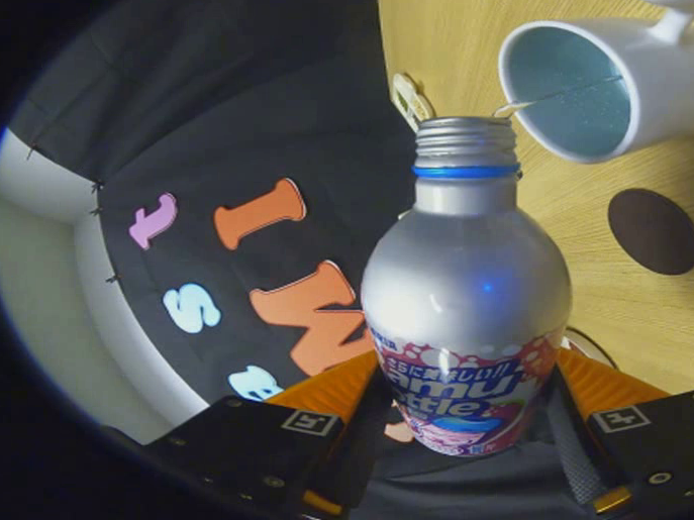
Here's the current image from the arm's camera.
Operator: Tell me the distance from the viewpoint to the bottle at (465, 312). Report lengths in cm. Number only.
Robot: 7.6
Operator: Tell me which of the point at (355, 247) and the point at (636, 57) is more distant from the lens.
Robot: point at (355, 247)
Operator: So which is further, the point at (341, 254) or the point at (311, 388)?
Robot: point at (341, 254)
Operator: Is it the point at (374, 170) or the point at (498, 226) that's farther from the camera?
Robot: point at (374, 170)
